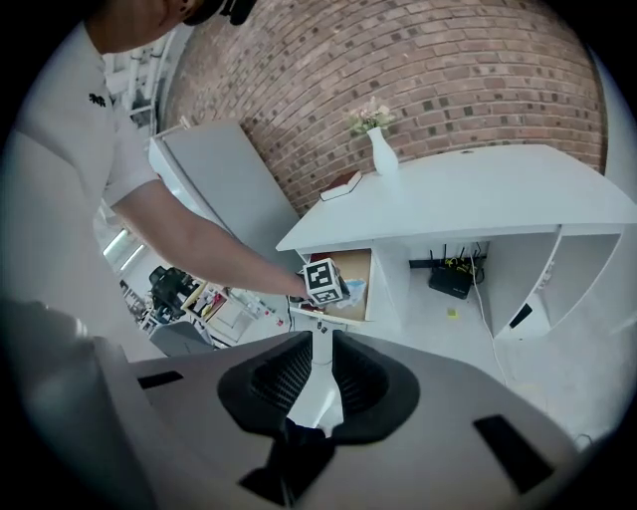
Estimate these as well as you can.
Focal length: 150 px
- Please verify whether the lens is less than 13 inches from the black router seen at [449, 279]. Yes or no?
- no
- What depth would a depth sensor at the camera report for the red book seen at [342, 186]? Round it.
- 26 inches
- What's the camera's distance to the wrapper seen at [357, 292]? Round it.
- 18 inches
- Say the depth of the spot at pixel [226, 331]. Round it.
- 66 inches
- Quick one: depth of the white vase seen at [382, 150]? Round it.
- 22 inches
